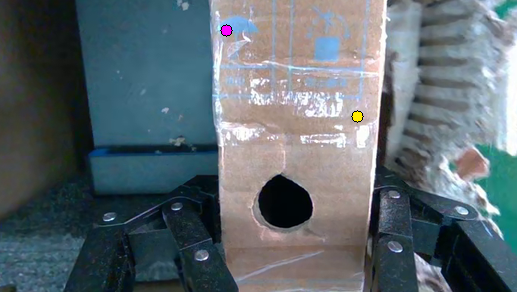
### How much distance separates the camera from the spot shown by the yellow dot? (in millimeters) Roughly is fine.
103

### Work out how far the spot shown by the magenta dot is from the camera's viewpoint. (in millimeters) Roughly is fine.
98

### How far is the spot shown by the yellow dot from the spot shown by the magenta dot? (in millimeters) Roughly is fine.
48

